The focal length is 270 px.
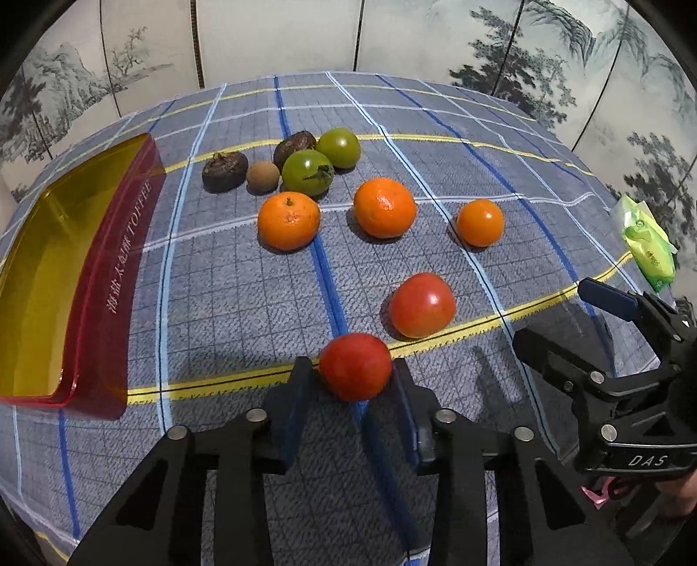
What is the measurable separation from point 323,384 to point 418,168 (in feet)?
0.677

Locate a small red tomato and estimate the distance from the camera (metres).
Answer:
[355, 366], 0.104 metres

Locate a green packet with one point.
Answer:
(649, 248)

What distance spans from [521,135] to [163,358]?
22.82 inches

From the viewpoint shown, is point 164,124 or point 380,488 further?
point 164,124

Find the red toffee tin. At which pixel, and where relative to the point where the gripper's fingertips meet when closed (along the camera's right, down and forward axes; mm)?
[126,270], offset (-144, -50, -1)

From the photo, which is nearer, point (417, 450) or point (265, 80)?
point (417, 450)

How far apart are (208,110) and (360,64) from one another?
2.064 feet

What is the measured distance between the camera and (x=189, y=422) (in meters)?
0.105

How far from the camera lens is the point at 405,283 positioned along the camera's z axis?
0.131 meters

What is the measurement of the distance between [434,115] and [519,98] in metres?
0.758

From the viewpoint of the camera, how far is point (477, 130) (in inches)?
12.17

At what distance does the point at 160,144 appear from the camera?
0.235 meters

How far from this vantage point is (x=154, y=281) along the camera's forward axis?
142mm

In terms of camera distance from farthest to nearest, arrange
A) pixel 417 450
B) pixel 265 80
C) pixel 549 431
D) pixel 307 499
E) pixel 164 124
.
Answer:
pixel 265 80
pixel 164 124
pixel 549 431
pixel 307 499
pixel 417 450

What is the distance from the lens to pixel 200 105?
30.2cm

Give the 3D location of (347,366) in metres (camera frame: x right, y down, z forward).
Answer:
(-0.001, 0.029, 0.104)

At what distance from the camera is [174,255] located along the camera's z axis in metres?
0.153

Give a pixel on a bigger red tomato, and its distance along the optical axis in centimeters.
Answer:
(421, 305), 12.2 centimeters

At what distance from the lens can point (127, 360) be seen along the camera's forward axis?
0.376 feet

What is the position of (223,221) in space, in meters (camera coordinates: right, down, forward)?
(-0.090, -0.052, 0.171)
